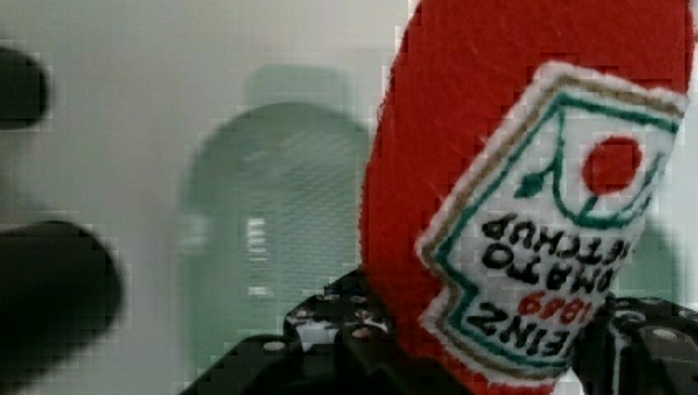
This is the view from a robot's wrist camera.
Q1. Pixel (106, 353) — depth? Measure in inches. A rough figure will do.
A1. 14

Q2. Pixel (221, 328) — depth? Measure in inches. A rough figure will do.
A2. 14

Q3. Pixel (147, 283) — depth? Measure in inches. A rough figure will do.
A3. 14

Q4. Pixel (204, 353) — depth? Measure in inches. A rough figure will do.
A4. 14

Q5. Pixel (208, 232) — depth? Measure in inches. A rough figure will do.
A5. 14

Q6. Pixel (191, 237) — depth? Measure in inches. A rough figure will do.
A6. 14

